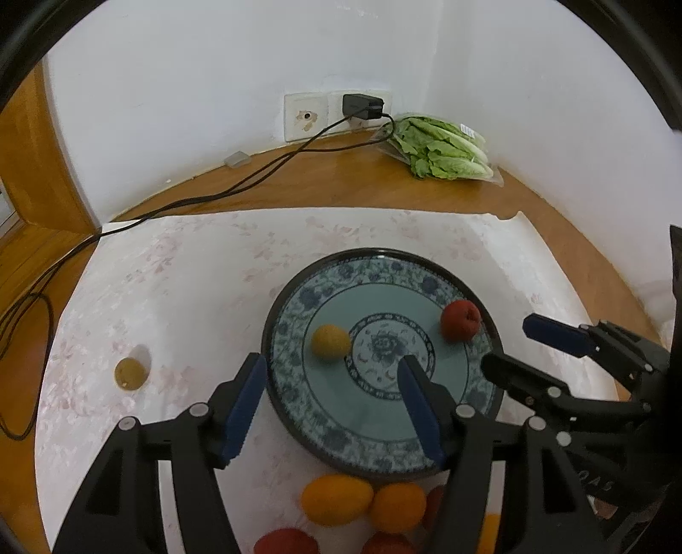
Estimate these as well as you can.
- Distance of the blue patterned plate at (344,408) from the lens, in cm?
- 15.1 centimeters from the camera.
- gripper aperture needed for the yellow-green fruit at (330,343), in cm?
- Best guess: 2.5 centimeters.
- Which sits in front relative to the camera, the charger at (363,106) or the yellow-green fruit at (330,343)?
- The yellow-green fruit is the nearer one.
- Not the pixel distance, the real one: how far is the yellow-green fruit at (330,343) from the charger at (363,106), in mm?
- roughly 402 millimeters
